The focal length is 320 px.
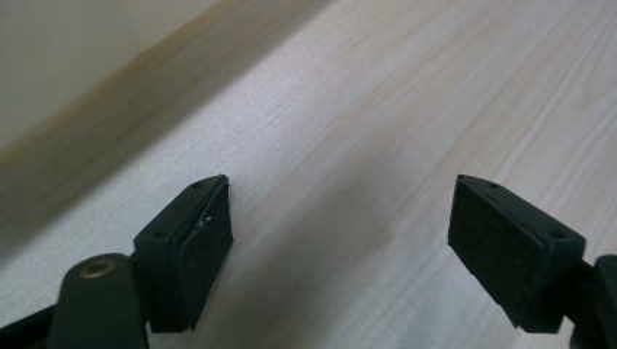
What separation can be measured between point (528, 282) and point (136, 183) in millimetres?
107

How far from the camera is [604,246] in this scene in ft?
0.455

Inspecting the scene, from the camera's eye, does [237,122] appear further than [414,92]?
No

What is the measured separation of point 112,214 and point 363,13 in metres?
0.121

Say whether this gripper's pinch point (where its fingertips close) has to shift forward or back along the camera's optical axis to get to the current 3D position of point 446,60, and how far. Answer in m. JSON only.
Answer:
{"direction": "forward", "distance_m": 0.025}

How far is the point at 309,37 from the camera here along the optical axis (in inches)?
4.88

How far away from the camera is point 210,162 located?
105mm

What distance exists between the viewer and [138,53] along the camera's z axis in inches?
3.96

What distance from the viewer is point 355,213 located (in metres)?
0.114

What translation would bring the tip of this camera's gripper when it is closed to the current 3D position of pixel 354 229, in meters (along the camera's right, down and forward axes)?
(0.006, 0.013, 0.000)

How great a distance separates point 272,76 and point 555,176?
0.131m

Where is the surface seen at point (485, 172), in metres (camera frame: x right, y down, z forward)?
(0.074, -0.001, 0.131)

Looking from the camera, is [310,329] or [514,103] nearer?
[310,329]

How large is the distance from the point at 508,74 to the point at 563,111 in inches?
1.30

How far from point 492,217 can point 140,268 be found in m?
0.080

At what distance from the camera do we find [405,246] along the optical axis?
0.380 feet

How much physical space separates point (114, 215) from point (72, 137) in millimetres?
28

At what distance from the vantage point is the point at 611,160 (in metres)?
0.149

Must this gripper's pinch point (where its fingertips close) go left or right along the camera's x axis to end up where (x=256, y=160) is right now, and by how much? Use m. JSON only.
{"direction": "left", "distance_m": 0.028}

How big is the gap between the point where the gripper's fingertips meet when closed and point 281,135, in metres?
0.028

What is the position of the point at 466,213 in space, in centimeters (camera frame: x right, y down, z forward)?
(4.4, 1.1, 8.7)

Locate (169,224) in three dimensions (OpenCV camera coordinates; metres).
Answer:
(-0.029, 0.011, 0.066)

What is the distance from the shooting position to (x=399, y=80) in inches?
5.11

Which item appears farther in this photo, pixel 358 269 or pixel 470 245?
pixel 358 269

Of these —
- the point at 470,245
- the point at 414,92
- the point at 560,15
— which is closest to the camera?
the point at 470,245

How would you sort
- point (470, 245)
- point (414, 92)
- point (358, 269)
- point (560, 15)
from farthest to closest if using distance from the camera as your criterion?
point (560, 15)
point (414, 92)
point (358, 269)
point (470, 245)

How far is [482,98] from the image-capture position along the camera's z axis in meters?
0.138
